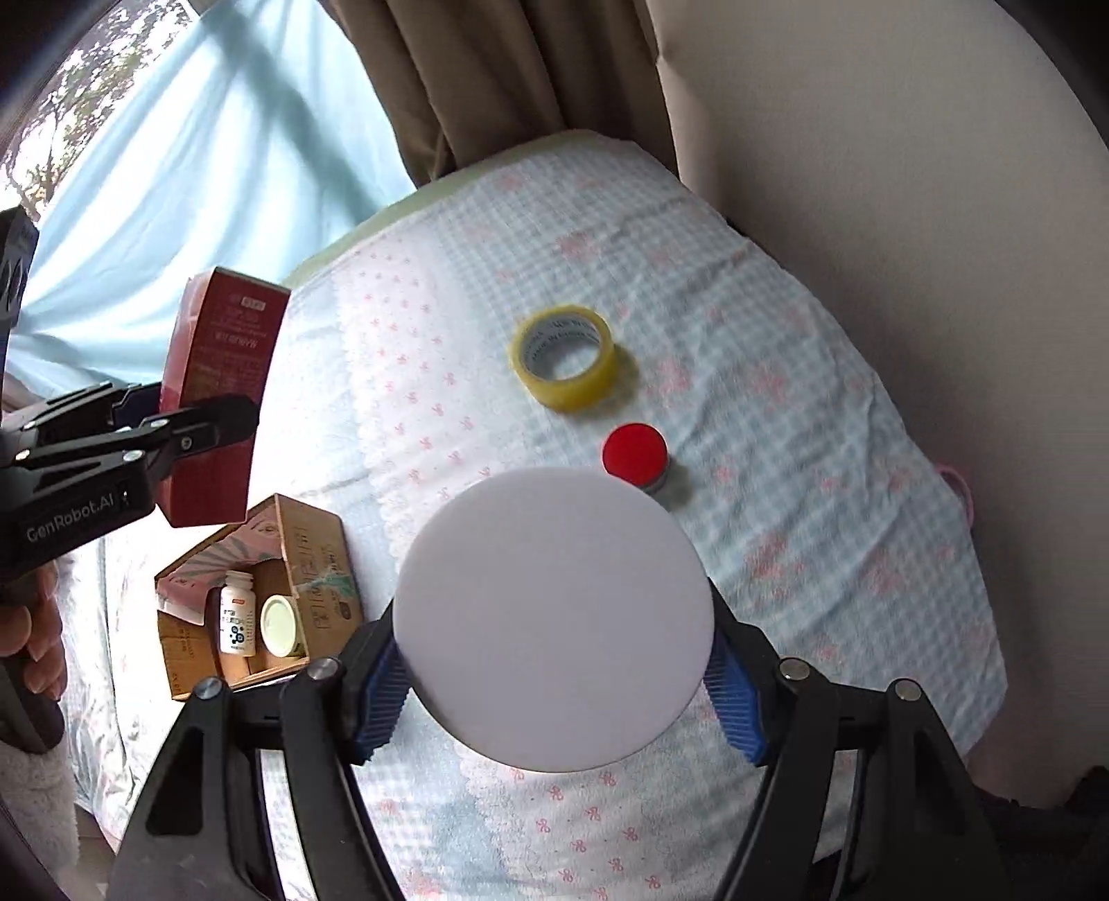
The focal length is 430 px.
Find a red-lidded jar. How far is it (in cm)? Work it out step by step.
Pixel: (635, 454)
Edge pixels: (606, 437), (669, 469)
Size in the image = √((669 - 606)² + (469 - 437)²) = 71 px
Physical size ≈ 5.6 cm
Distance = focal length × physical size / size in the image = 430 × 5.6 / 71 = 33.9 cm
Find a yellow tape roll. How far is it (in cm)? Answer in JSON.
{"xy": [562, 357], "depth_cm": 41.3}
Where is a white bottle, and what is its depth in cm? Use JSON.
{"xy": [238, 621], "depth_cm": 38.1}
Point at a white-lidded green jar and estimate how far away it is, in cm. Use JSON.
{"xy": [555, 617], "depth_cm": 7.6}
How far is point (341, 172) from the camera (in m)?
0.651
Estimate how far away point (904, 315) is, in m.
0.372
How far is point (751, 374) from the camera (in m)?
0.355
